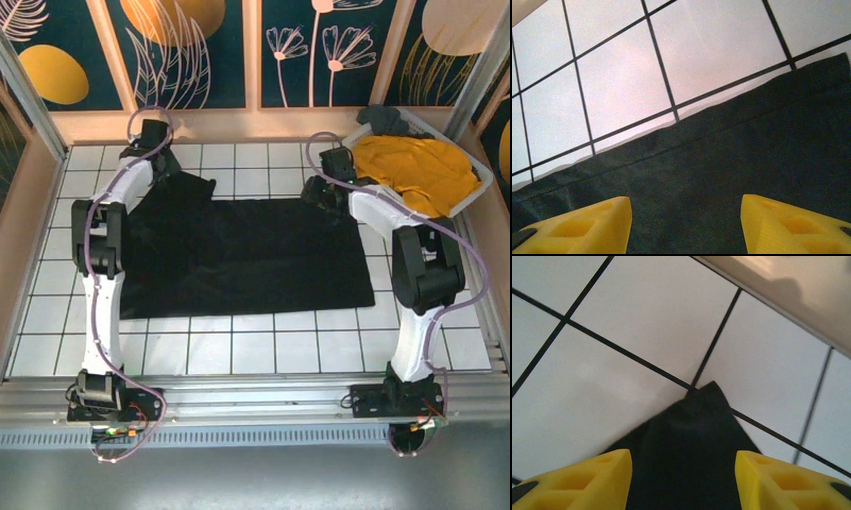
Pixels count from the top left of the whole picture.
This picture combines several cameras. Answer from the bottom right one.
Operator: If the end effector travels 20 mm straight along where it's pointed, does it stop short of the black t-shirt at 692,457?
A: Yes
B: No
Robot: A: Yes
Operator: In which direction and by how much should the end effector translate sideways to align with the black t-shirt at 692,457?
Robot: 7 mm to the right
